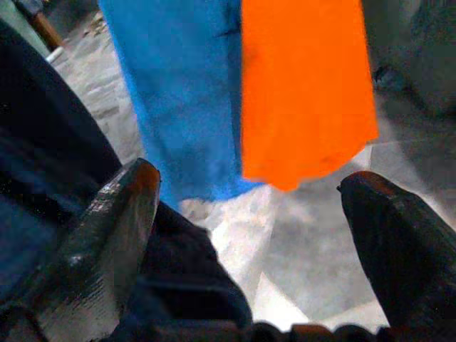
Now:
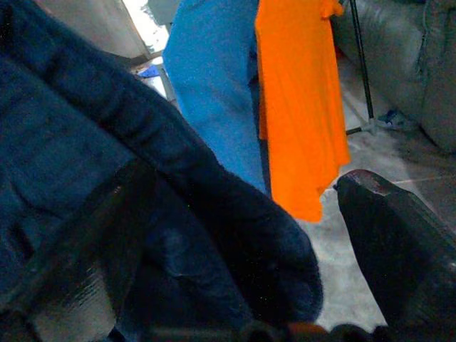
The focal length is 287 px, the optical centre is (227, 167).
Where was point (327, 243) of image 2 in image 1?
[310, 205]
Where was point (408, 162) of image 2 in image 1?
[394, 123]
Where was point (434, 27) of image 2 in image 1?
out of view
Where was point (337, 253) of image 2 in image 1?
[321, 215]
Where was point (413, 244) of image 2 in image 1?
on the gripper
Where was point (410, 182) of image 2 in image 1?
[395, 143]
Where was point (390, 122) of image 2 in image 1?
[379, 79]
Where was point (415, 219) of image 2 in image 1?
on the gripper
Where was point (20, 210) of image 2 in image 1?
out of view
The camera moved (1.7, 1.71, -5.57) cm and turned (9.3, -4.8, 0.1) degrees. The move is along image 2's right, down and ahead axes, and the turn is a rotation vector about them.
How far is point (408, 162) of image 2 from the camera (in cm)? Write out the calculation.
In image 1: (394, 123)
Lens distortion: small
With the camera's turn undone = (394, 123) rotated by (-9.3, 4.8, -0.1) degrees = (426, 169)
Disparity in x = 426 - 408 = 18 px
Pixels from centre = 426 - 227 = 199 px
Depth = (focal length × move right - pixels from centre × move ahead) / disparity = (287 × 1.7 - 199 × (-5.57)) / 18 = (487.9 - (-1108.43)) / 18 = 1596.33 / 18 = 88.7 cm
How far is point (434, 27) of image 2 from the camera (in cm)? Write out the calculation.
In image 1: out of view, so can't triangulate
Estimated depth ≈ 72.1 cm
